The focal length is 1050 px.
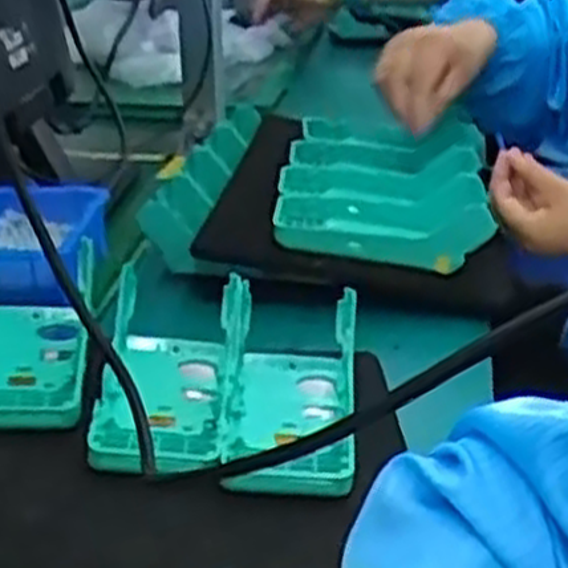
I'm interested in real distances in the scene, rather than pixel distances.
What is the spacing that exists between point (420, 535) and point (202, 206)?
2.106 feet

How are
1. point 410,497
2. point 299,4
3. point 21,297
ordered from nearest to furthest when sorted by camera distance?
1. point 410,497
2. point 21,297
3. point 299,4

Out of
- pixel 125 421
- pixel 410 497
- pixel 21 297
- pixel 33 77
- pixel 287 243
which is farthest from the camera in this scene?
pixel 33 77

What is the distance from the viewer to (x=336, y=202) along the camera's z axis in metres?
0.88

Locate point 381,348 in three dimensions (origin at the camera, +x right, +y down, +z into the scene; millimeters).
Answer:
(71, 47, 757)

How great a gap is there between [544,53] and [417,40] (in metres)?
0.18

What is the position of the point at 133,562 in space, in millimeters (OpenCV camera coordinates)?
(-73, 135, 506)

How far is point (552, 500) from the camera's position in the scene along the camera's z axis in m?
0.31

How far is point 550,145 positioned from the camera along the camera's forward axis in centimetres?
111.8

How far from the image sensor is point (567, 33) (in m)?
1.08

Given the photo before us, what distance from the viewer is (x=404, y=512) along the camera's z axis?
13.49 inches

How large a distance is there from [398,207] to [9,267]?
317 mm

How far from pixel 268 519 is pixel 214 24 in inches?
38.48

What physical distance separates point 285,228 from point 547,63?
0.39 m

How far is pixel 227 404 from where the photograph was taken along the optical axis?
0.63m

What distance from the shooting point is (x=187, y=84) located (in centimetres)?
135.3

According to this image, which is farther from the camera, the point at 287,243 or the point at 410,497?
the point at 287,243

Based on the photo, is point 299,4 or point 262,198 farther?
point 299,4

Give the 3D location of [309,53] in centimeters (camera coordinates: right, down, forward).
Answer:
(4.1, -35.8, 166.5)

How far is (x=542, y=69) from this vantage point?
1061 millimetres

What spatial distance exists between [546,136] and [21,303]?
618mm

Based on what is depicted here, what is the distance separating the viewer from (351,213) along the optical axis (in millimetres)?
852
